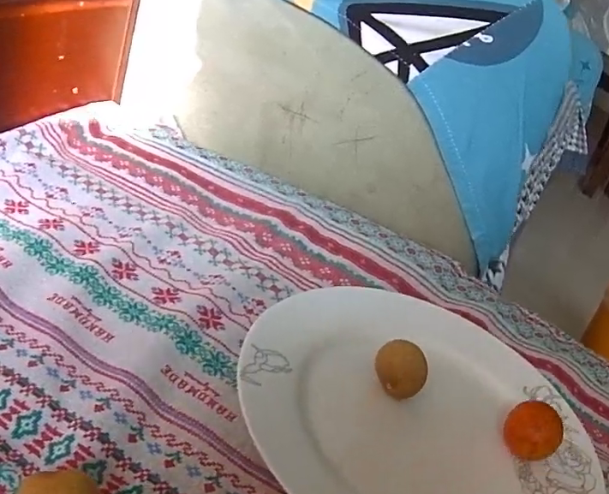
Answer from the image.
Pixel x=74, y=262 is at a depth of 326mm.
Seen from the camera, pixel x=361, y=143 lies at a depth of 460mm.
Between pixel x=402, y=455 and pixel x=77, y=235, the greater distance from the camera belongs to pixel x=77, y=235.
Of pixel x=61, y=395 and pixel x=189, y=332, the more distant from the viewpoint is pixel x=189, y=332.
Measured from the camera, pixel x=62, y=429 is 230mm away.
